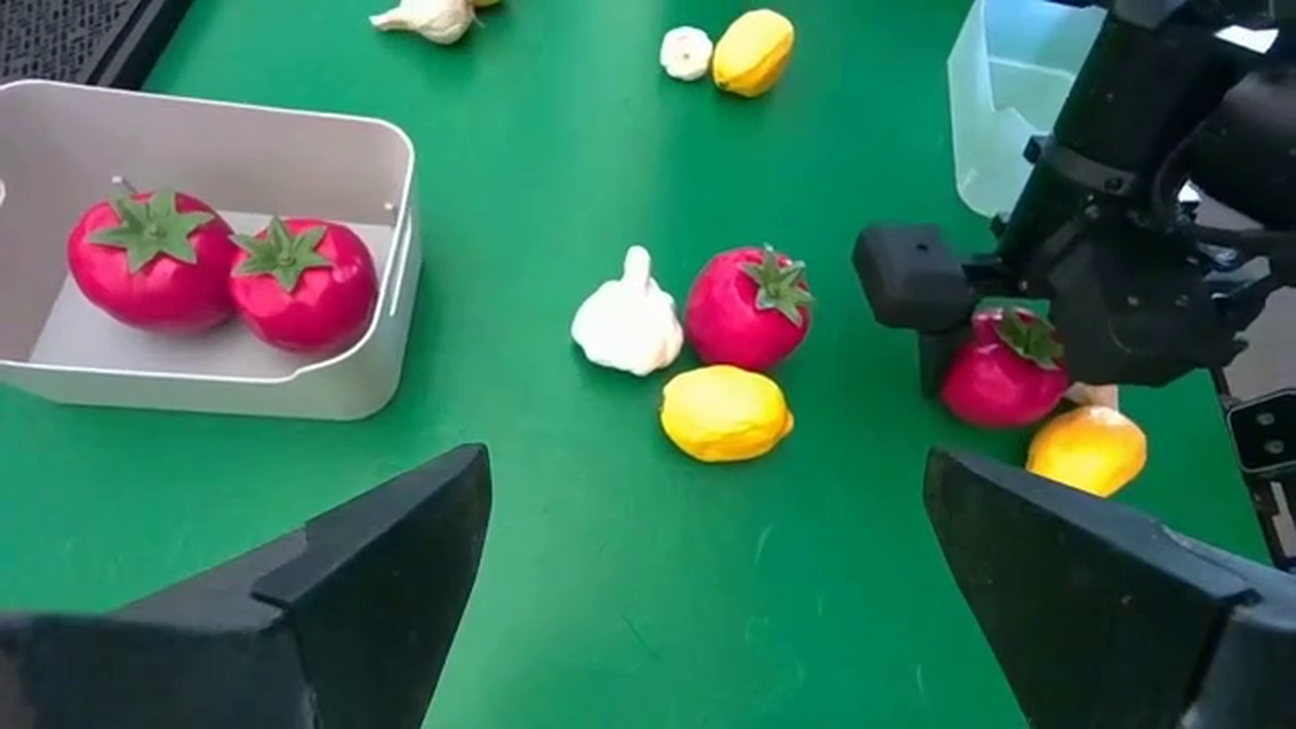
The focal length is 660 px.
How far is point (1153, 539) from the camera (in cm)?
7.2
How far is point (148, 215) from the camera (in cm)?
30.2
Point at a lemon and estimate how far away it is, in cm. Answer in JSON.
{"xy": [725, 416], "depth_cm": 33.0}
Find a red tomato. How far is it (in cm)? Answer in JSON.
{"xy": [150, 246], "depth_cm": 29.8}
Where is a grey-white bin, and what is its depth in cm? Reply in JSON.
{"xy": [264, 160], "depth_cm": 34.7}
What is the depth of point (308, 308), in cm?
30.7
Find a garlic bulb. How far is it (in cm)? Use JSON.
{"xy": [628, 333], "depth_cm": 35.0}
